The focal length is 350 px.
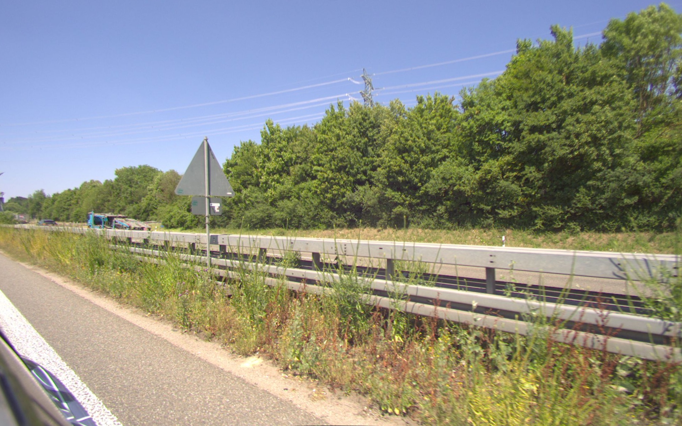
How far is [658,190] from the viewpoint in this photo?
1914cm

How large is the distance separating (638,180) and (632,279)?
2194cm

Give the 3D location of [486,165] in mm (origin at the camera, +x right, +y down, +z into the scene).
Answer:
(10761, -3218, 25264)

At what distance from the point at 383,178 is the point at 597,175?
15028 millimetres

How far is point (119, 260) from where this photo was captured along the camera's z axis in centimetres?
835

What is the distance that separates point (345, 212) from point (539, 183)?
57.3 ft

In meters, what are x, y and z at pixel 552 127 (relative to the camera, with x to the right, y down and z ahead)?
(14.24, -5.39, 23.29)

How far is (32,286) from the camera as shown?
8.07m

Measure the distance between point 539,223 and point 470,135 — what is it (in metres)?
8.61

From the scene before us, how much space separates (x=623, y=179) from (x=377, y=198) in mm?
17733

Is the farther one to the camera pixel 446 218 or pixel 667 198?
pixel 446 218

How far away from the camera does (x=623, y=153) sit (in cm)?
1985

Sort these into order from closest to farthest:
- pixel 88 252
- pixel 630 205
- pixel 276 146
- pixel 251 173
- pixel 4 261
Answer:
pixel 88 252 → pixel 4 261 → pixel 630 205 → pixel 276 146 → pixel 251 173

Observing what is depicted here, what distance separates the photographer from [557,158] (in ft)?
68.4

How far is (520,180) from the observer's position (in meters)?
24.3

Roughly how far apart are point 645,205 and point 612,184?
2483 millimetres

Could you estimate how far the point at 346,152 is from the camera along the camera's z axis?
33.9 meters

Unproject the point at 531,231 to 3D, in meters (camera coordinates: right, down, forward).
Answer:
(12.95, 1.28, 23.39)

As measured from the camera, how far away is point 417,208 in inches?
1161

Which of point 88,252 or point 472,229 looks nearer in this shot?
point 88,252

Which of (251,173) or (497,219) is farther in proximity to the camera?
(251,173)

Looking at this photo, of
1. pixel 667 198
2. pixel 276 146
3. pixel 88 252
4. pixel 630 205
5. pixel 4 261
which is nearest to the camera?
pixel 88 252

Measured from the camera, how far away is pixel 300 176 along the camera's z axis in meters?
39.1
